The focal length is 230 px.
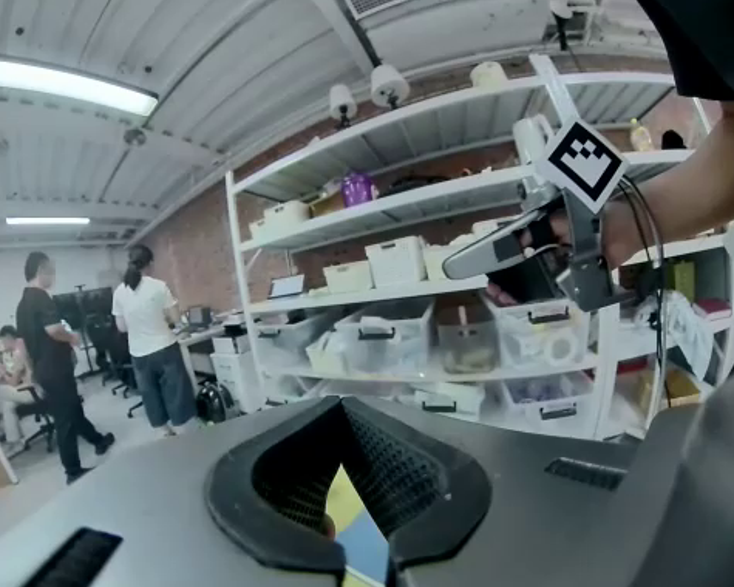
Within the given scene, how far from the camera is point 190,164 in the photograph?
2.261 meters

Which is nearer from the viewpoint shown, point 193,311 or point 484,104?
point 484,104

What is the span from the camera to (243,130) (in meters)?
2.009

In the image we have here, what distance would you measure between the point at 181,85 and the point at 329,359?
2.407m

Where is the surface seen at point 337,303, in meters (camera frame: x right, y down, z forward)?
(-0.154, 0.054, 1.230)

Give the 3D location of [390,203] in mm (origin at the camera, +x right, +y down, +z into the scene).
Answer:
(115, -424, 1059)

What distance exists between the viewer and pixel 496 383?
1167 mm

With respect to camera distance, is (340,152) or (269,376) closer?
(340,152)

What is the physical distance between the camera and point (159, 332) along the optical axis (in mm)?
1222

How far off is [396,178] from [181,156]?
233.6 centimetres

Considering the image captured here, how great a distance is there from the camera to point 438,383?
110.4 centimetres

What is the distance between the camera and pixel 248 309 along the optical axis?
4.785ft

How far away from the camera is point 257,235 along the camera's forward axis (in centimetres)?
147.8

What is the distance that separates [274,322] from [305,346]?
44.7 centimetres

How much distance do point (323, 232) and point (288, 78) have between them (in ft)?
4.925

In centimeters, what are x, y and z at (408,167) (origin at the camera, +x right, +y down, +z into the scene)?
(32.0, -90.8, 157.2)

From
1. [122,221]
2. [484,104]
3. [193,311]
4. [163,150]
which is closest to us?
[484,104]

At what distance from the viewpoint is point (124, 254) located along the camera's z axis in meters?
3.417

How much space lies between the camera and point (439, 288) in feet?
3.429

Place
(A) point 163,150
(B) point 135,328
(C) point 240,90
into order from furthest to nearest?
1. (A) point 163,150
2. (C) point 240,90
3. (B) point 135,328

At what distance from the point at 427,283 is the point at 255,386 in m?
1.748

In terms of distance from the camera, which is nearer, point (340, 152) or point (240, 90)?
point (340, 152)

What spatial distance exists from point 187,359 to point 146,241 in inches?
120.77
